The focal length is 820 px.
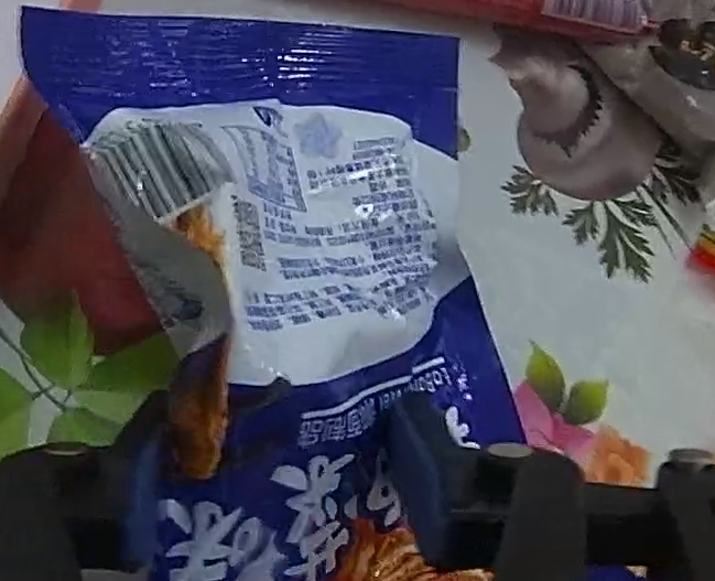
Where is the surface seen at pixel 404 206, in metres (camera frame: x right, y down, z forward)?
(0.009, -0.016, 0.155)

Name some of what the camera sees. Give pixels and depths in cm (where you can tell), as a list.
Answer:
- open pink box [28,125]
- blue snack packet [292,235]: 14.1 cm

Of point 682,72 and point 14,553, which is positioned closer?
point 14,553

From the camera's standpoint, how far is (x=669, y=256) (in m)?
0.238

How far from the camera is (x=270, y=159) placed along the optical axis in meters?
0.142

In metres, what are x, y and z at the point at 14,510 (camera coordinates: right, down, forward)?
(-0.037, 0.025, 0.082)

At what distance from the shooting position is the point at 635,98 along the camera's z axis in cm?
24.7

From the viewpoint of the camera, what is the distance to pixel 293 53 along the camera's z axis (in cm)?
15.0

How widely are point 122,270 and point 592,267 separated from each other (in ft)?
0.420

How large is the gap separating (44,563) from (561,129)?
208 millimetres

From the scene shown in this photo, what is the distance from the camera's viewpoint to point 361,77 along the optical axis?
155mm

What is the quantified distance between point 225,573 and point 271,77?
90 millimetres

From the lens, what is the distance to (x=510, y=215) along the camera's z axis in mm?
225

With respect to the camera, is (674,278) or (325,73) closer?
(325,73)

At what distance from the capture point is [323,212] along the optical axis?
5.70 inches

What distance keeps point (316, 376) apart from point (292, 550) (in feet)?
0.110

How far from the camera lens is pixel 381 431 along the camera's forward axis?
14.4 centimetres
